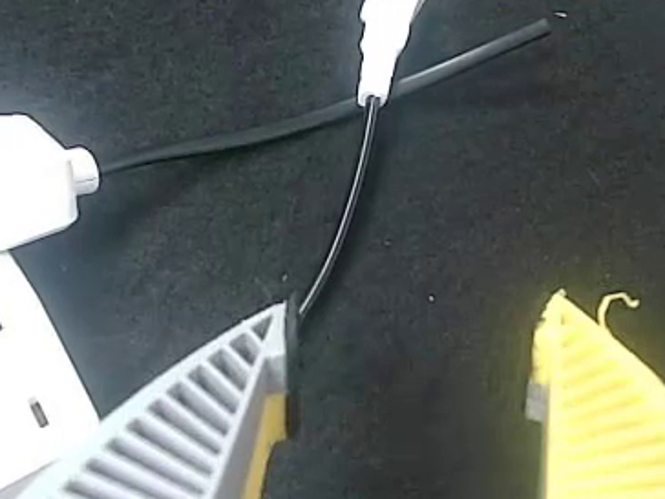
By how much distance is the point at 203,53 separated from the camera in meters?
0.226

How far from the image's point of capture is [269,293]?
196 millimetres

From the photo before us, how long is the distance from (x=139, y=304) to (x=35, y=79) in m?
0.069

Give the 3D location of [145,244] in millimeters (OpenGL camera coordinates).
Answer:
(-44, 1, -199)

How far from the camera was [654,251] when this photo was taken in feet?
0.709

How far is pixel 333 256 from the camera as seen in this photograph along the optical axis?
20.0cm

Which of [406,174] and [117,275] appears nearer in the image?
[117,275]

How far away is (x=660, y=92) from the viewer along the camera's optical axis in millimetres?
243

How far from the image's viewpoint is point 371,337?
19.5 centimetres

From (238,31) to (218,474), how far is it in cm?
16.1

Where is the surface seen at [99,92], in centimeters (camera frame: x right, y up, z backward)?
(-6.0, 4.1, -21.7)

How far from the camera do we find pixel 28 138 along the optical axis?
0.568ft

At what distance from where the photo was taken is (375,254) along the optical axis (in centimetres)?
20.5

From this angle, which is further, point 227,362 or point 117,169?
point 117,169

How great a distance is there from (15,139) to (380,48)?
0.317ft

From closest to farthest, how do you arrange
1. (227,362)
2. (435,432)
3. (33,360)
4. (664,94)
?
(227,362) < (33,360) < (435,432) < (664,94)

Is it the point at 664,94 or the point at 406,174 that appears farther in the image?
the point at 664,94

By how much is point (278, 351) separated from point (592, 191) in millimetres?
133

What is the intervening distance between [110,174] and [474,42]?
0.111 m

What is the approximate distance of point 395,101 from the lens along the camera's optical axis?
228mm

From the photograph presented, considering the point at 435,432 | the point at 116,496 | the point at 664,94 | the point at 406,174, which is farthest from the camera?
the point at 664,94

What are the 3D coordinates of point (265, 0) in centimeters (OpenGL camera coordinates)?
(-1.9, 7.2, -23.8)
